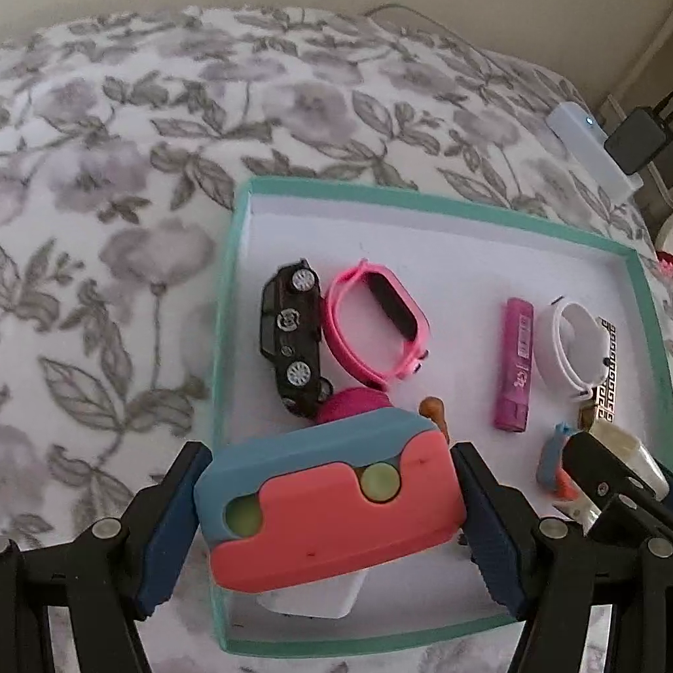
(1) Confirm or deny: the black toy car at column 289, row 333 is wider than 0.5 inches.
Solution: Yes.
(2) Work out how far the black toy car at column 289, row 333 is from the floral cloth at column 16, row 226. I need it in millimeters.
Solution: 211 millimeters.
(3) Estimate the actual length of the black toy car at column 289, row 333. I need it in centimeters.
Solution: 7.0 centimeters.
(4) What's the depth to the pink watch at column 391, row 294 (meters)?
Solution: 0.207 meters.
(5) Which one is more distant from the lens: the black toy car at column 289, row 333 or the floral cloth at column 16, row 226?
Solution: The floral cloth.
